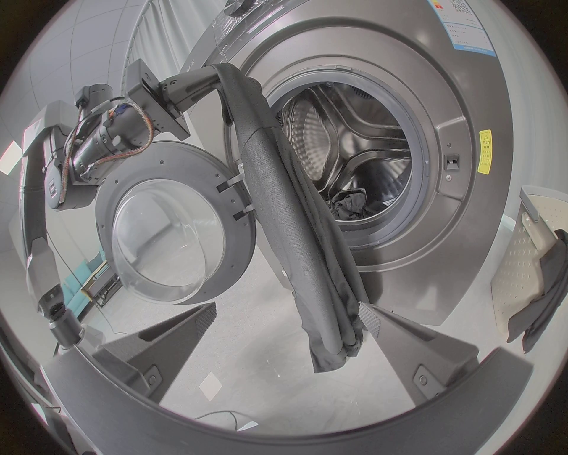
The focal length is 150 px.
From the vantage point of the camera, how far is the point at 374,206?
38.9 centimetres

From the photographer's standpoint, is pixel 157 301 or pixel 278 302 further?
pixel 278 302

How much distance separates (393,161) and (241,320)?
76.7 centimetres

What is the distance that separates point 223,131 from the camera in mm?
289

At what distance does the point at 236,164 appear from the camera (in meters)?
0.347

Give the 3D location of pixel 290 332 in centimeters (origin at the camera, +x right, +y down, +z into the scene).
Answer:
(2.1, 33.5, 43.3)

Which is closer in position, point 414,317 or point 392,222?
point 392,222

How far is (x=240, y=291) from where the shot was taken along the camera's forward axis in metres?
0.659

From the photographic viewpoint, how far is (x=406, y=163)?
37.4cm

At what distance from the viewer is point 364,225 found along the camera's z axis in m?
0.319

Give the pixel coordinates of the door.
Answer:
(169,238)

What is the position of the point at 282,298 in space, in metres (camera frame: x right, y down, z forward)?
(-0.007, 0.274, 0.561)

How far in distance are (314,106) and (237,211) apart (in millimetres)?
416

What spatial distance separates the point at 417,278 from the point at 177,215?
538mm

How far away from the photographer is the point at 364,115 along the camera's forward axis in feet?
1.142

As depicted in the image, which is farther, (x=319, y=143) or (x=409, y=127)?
(x=319, y=143)

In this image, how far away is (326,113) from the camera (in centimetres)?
40.0

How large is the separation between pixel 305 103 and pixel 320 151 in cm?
17.3
